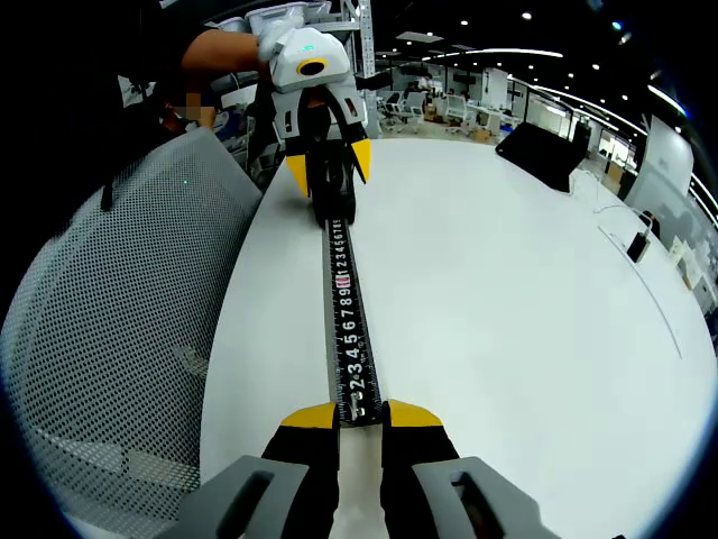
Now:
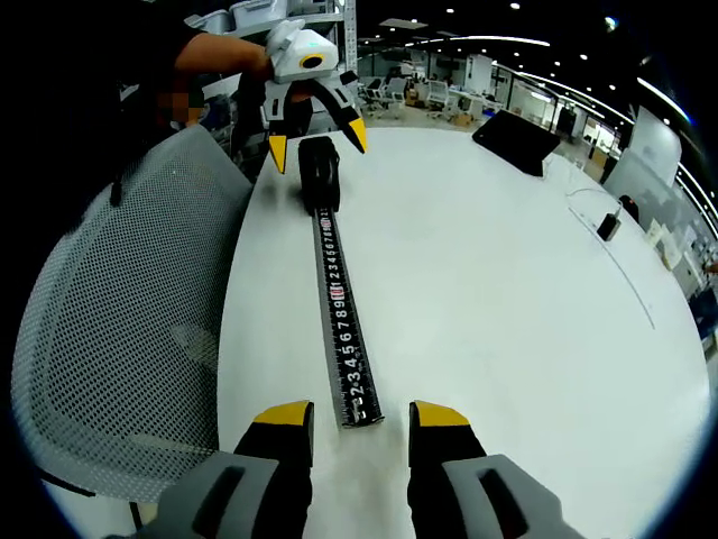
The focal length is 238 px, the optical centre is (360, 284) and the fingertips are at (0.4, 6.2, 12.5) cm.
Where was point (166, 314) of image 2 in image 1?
[160, 326]
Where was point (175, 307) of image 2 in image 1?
[170, 318]
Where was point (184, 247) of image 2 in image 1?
[181, 256]
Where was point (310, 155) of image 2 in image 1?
[320, 161]
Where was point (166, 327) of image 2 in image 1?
[159, 339]
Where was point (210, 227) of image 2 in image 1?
[212, 237]
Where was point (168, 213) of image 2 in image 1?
[167, 221]
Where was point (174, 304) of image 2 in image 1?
[169, 316]
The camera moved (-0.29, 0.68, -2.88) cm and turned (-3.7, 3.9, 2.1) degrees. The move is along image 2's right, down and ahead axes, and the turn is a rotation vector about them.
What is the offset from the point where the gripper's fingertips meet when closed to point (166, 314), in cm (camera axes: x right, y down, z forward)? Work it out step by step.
Same point in image 1: (160, 326)
Lens distortion: too large to triangulate
Depth: about 16.1 cm
Right of the camera: about -17.6 cm
Down from the camera: about 2.7 cm
Offset = (right, down, depth) - fingertips = (-17.6, 2.7, 16.1) - (0.4, 6.2, 12.5) = (-18.0, -3.5, 3.6) cm
Between the fingers? no
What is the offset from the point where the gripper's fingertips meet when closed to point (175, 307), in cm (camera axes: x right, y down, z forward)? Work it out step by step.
Same point in image 1: (170, 318)
Lens distortion: too large to triangulate
Depth: about 17.3 cm
Right of the camera: about -17.4 cm
Down from the camera: about 2.1 cm
Offset = (right, down, depth) - fingertips = (-17.4, 2.1, 17.3) - (0.4, 6.2, 12.5) = (-17.8, -4.1, 4.8) cm
Between the fingers? no
